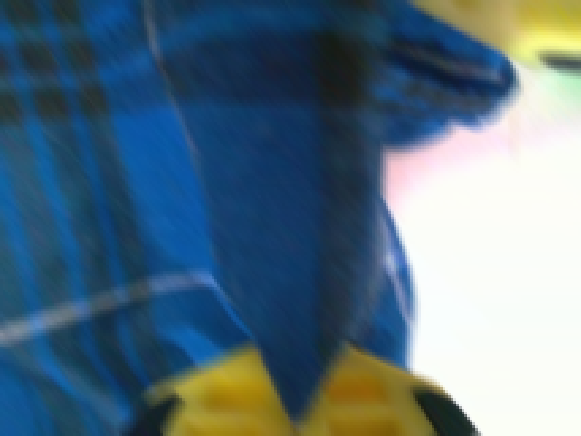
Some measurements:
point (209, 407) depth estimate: 6 cm
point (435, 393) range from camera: 6 cm
